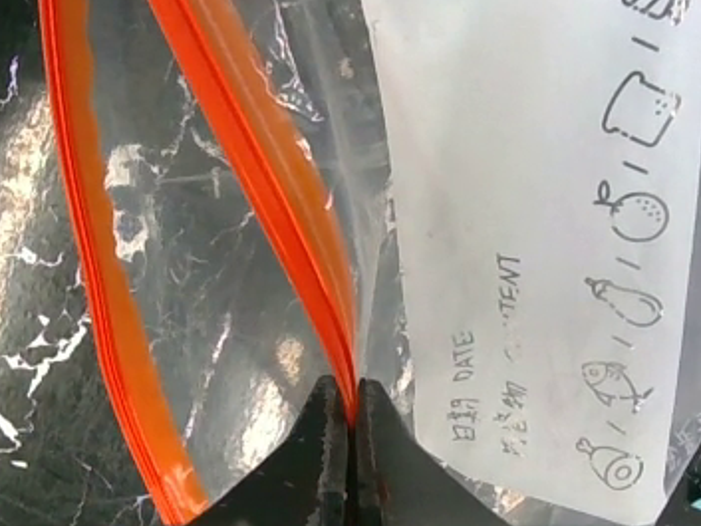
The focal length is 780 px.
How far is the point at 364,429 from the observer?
11.4cm

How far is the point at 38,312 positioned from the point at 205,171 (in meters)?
0.086

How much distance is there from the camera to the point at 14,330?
0.305 meters

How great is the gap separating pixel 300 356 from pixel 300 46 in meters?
0.120

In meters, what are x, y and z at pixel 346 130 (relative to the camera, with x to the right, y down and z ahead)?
(-0.001, -0.051, 0.300)

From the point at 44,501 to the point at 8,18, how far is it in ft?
0.623

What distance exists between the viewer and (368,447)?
0.107 metres

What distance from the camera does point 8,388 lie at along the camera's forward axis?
12.16 inches

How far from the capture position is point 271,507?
0.279ft

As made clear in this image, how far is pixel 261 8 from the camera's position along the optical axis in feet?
0.961

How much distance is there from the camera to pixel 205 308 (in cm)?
30.8

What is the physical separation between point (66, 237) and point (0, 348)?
0.052 meters

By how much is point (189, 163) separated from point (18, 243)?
7.3 centimetres

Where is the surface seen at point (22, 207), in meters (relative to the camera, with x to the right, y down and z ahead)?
(-0.125, -0.021, 0.297)

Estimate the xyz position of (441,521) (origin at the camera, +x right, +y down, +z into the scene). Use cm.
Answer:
(1.0, 2.7, 8.1)

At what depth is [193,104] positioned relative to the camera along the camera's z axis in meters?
0.295

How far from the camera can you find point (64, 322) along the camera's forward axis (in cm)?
30.6

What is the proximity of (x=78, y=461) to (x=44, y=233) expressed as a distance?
9.4cm
